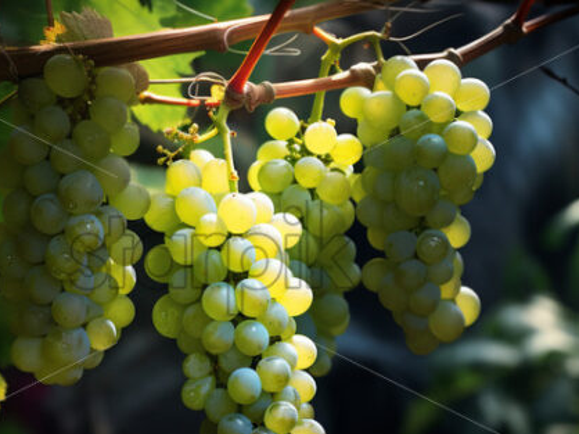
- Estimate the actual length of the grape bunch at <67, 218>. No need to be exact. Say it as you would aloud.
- six inches
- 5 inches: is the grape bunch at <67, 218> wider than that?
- no
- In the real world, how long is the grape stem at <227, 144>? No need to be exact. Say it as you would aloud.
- two inches
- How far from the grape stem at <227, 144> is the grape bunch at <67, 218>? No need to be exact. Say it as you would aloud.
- four inches
